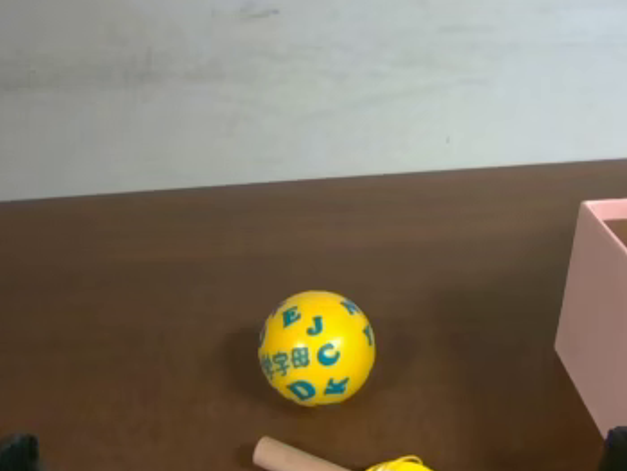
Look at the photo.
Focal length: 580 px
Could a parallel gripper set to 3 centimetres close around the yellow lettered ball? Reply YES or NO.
NO

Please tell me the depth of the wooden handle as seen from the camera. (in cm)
approx. 28.5 centimetres

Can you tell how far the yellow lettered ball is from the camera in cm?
approx. 32.1 centimetres

